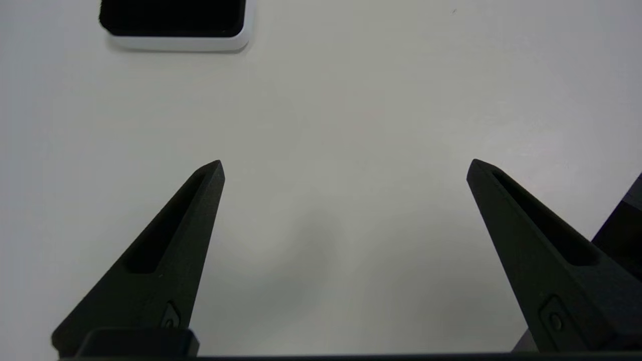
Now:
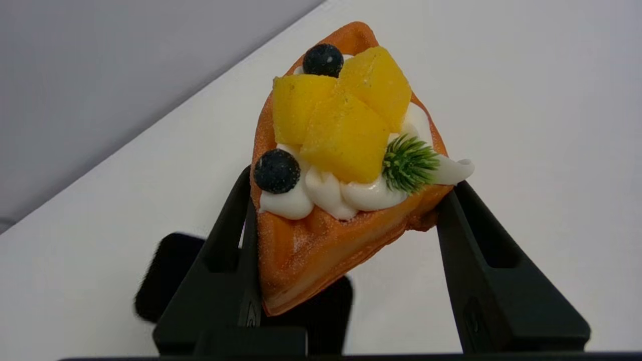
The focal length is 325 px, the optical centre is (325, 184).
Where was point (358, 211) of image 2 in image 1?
out of view
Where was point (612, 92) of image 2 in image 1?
out of view
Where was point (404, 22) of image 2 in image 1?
out of view
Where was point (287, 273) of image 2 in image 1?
out of view
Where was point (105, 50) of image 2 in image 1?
out of view
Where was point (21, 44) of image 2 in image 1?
out of view
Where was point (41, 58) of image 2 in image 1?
out of view
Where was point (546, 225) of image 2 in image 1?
out of view
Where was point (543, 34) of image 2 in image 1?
out of view
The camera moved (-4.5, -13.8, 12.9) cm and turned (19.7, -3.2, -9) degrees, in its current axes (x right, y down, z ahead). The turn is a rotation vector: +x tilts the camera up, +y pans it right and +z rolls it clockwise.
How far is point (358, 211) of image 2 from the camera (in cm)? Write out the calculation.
Match in image 1: out of view, so can't triangulate
Depth by eye ≈ 9.2 cm
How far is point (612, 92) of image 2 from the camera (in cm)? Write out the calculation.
Match in image 1: out of view, so can't triangulate
Depth by eye ≈ 25.7 cm
